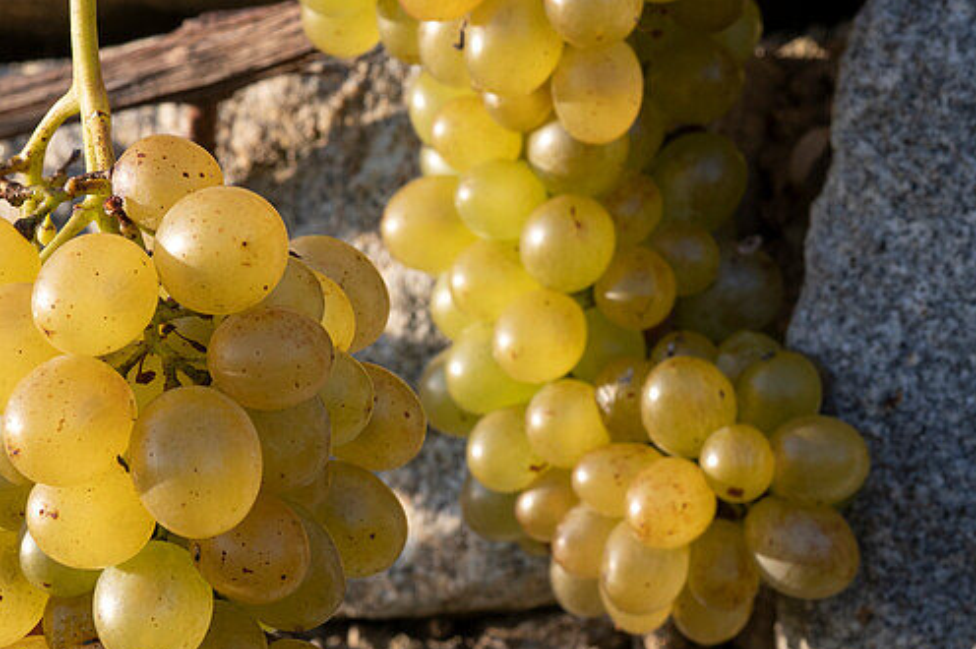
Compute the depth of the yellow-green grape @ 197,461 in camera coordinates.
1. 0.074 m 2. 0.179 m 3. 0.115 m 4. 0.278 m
4
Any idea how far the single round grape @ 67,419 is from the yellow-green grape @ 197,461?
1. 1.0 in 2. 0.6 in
2
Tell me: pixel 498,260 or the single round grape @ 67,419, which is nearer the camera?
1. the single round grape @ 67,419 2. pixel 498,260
1
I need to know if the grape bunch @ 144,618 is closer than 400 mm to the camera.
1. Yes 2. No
1
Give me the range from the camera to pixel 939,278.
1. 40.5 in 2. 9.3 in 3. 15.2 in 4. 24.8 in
3
